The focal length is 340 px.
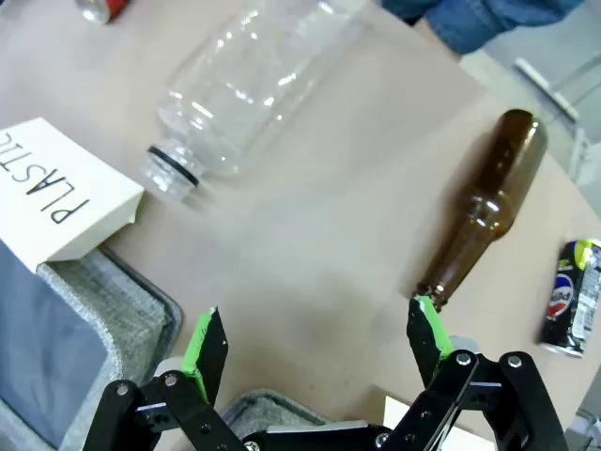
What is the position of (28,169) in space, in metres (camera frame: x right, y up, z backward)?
(-0.174, 0.040, -0.167)

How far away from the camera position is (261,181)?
255 millimetres

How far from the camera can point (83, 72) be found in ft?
0.806

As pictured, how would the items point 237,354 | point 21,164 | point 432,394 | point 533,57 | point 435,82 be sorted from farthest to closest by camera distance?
point 533,57
point 435,82
point 237,354
point 21,164
point 432,394

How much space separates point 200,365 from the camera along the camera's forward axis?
107 millimetres

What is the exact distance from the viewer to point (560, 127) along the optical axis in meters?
1.352

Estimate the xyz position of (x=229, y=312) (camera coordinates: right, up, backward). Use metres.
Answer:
(-0.052, -0.059, -0.242)

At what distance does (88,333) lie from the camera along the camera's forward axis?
0.215 metres

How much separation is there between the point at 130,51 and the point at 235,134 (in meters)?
0.135

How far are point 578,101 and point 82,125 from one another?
2.022 m

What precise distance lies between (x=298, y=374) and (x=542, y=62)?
6.016ft

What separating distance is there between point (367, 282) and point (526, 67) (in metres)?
1.740

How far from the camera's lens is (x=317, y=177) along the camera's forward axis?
0.853 ft

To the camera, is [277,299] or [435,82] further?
[435,82]

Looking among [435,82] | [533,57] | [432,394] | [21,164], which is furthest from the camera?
[533,57]

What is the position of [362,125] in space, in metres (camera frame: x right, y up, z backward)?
(0.050, 0.087, -0.269)

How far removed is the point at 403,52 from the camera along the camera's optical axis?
0.927 ft

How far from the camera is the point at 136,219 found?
0.791 feet

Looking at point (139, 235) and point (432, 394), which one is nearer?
point (432, 394)

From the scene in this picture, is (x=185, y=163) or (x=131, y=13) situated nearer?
(x=185, y=163)

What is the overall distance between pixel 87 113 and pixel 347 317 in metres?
0.276

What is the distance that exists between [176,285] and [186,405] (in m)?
0.167

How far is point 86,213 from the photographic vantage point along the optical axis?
17.2 centimetres
